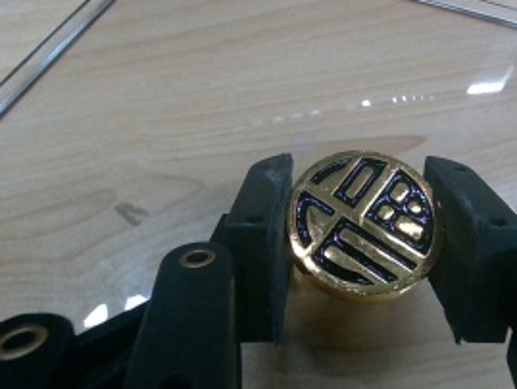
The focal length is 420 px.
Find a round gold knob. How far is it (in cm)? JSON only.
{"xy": [373, 210], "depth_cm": 8.0}
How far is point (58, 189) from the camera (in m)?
0.123
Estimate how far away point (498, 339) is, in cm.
7.9
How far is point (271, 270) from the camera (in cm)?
7.5
